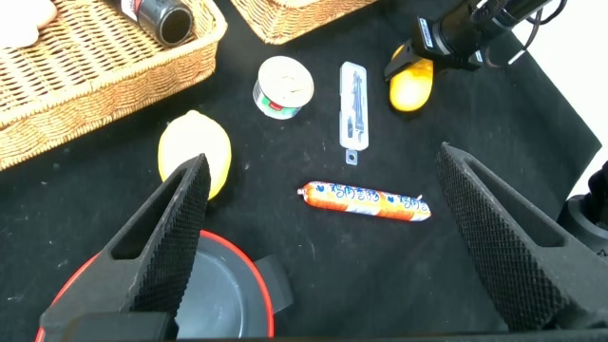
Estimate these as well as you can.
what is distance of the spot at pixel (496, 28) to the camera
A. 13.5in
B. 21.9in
A. 13.5in
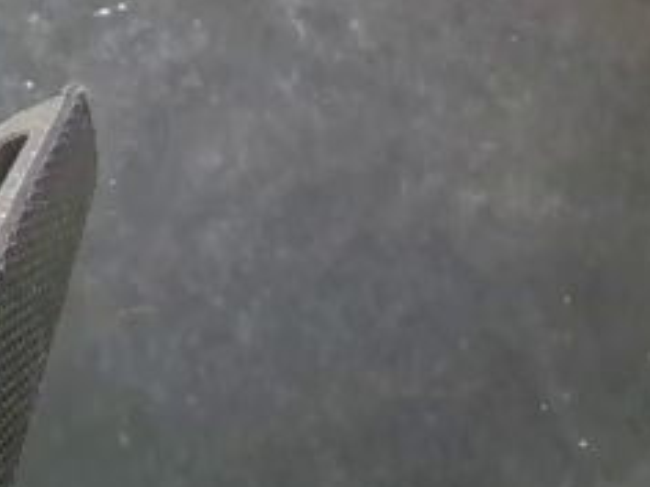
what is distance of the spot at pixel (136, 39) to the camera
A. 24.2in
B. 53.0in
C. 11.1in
C. 11.1in
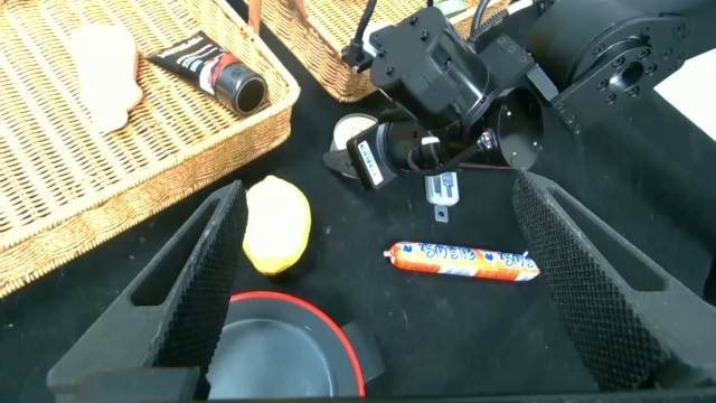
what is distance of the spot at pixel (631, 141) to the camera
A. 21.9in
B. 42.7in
A. 21.9in
